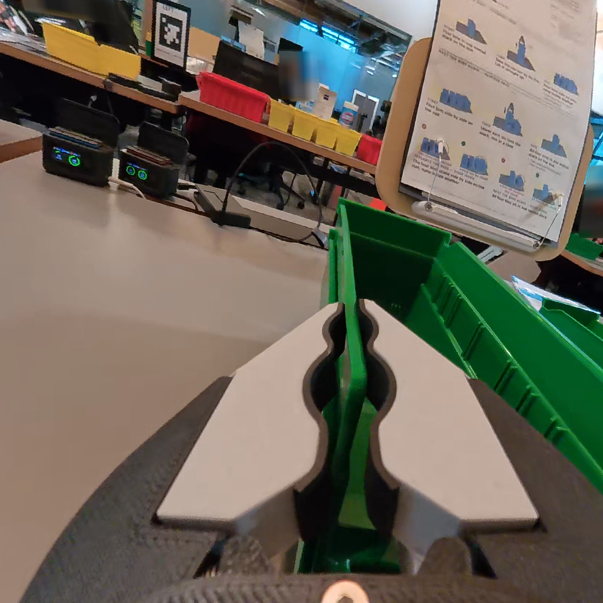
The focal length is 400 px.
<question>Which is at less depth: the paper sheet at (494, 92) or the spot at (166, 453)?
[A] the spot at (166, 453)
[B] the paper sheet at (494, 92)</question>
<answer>A</answer>
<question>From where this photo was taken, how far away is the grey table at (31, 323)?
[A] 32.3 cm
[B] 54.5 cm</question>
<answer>A</answer>
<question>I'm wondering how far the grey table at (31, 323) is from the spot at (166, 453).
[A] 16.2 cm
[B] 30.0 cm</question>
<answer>B</answer>
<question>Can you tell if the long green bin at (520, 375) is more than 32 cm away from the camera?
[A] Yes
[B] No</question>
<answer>B</answer>
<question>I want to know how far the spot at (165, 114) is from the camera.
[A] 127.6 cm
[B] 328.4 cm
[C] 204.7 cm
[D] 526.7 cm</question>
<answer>C</answer>
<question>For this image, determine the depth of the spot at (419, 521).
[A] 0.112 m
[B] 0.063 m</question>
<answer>B</answer>
